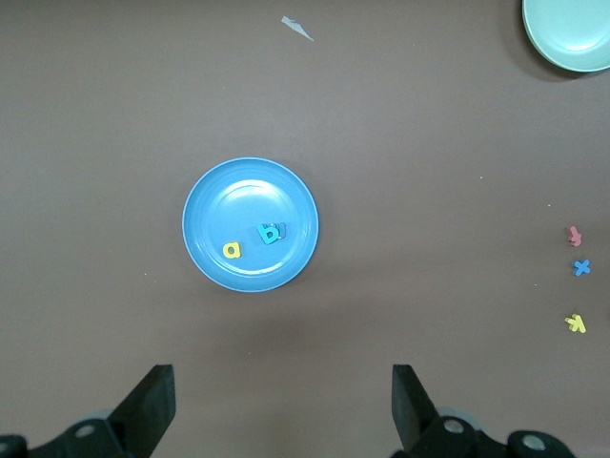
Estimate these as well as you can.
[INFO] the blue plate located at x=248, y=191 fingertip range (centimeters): 41
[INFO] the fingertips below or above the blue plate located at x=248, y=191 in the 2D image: below
